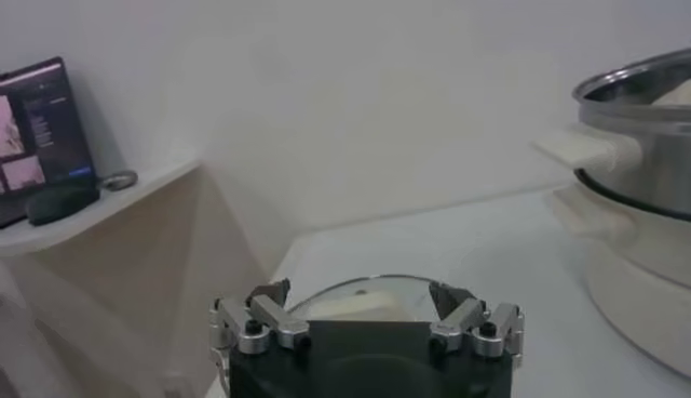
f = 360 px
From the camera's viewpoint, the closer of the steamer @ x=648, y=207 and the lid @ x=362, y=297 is the steamer.
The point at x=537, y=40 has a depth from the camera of 569 millimetres.
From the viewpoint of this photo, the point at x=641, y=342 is 300 millimetres away.
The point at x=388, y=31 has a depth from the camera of 601 millimetres.
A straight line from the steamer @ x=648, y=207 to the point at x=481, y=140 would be 404 millimetres long.
